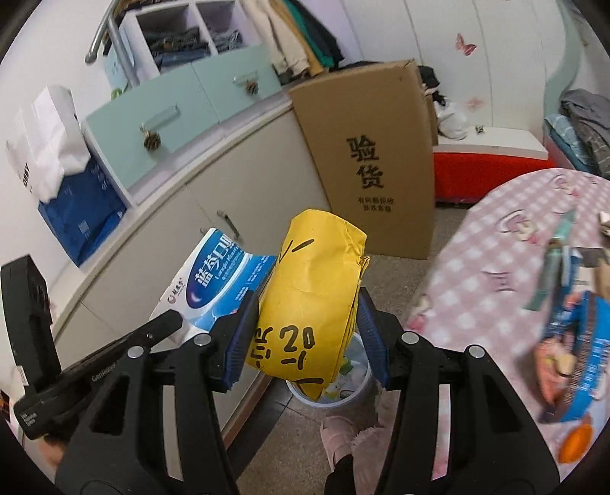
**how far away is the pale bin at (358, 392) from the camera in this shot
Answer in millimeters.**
479 millimeters.

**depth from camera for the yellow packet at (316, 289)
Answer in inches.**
4.1 inches.

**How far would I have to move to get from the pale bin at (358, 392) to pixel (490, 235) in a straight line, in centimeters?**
49.9 centimeters.

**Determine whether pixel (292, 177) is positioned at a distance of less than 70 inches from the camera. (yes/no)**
Yes.

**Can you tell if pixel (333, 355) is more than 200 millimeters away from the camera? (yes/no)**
No.

